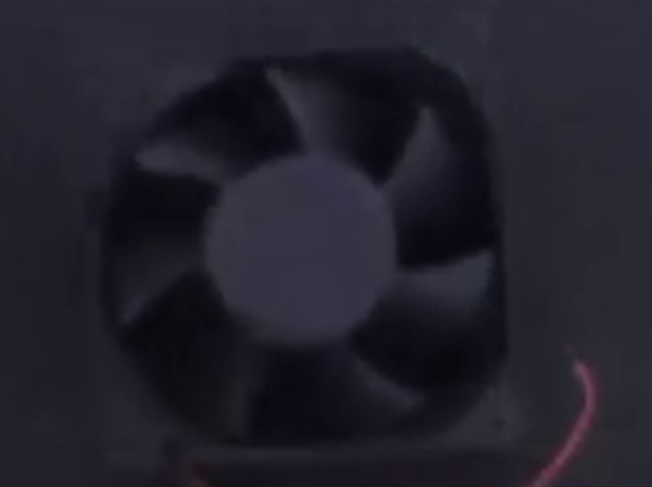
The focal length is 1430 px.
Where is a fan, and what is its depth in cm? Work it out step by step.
Location: (301, 278)
Edge pixels: (105, 262), (497, 239)
Apparent size = sqrt((497 - 105)^2 + (262 - 239)^2) = 393 px
Real size ≈ 8.8 cm
Distance from the camera = focal length * real size / apparent size = 1430 * 8.8 / 393 = 32.0 cm
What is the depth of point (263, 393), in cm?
31.1
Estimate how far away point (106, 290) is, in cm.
31.7
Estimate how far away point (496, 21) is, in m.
0.352
